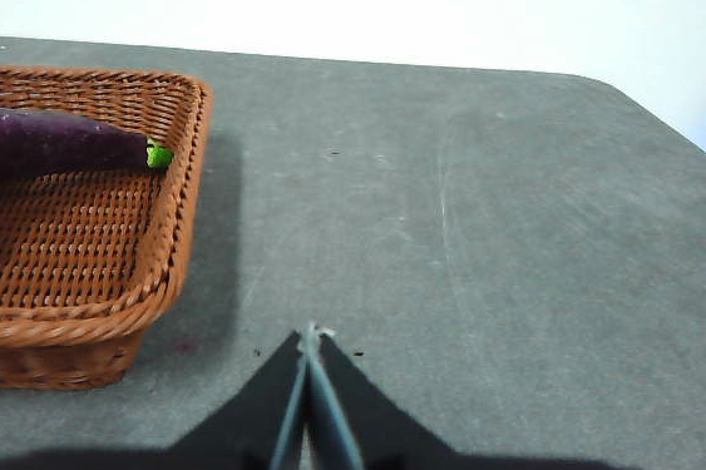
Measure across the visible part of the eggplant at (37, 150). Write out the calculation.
Real span ≈ 3.6 cm
Edge pixels: (36, 110), (39, 174)
Span in the image = √((39 - 36)² + (174 - 110)²) = 64 px
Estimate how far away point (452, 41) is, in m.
0.71
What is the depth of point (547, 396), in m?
0.28
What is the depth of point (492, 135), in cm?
55.2
